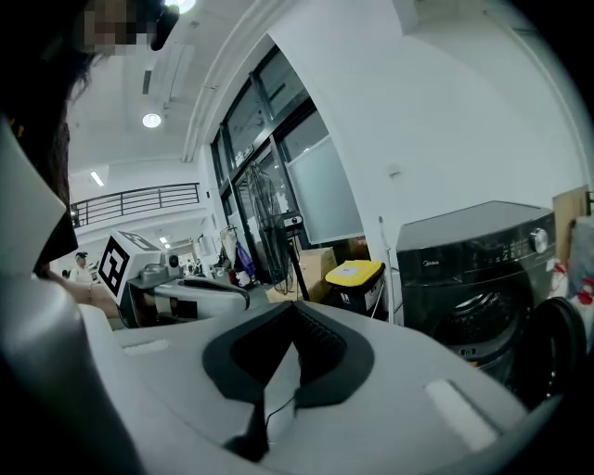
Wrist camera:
Query: Determine whether point x=303, y=110 is positioned farther from the camera than point x=305, y=297. (Y/N)
Result: Y
Query: Determine whether point x=345, y=226 is positioned farther from the camera than point x=284, y=188. (Y/N)
Result: N
Query: Determine whether point x=214, y=173 is positioned farther from the camera than point x=320, y=126. (Y/N)
Result: Y
Query: Depth to point x=330, y=237, please. Answer in centimetres. No need to be exact.
Result: 178
Query: I'd like to know the distance between point x=284, y=188 and point x=330, y=237. Answer in centimetres. No need to be exact.
Result: 97
Query: What's the distance between point x=214, y=173 and point x=345, y=226, in centimetres? No need to be exact.
Result: 389
